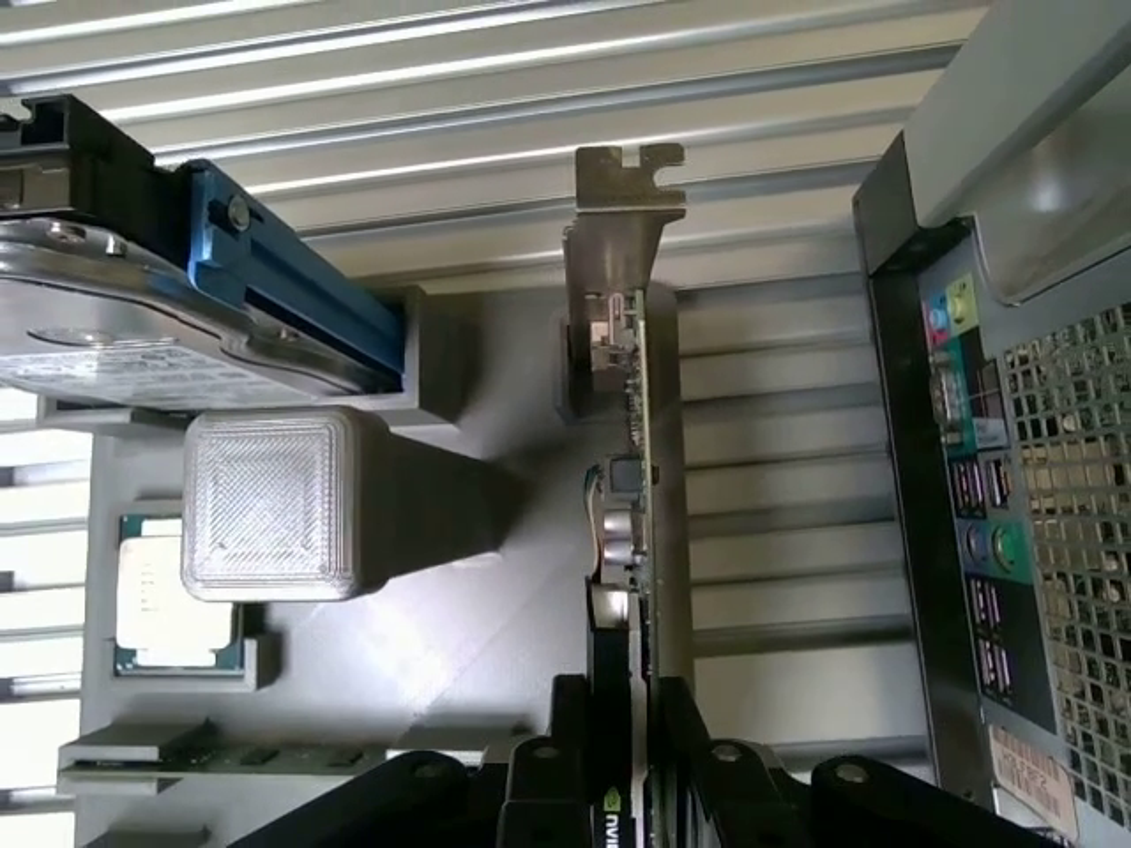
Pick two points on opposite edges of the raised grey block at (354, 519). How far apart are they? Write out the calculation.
Physical size: about 2.8 cm
Endpoints: (352, 408), (356, 595)
Size in pixels = sqrt((356 - 352)^2 + (595 - 408)^2) = 187 px
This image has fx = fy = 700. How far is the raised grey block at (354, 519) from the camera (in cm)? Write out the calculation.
Distance from the camera = focal length * physical size / size in pixels = 700 * 2.8 / 187 = 10.5 cm
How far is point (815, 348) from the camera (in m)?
0.241
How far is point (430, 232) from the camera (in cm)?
26.3
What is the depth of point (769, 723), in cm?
22.9
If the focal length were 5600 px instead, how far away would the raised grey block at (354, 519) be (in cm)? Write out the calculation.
Distance from the camera = focal length * physical size / size in pixels = 5600 * 2.8 / 187 = 83.9 cm
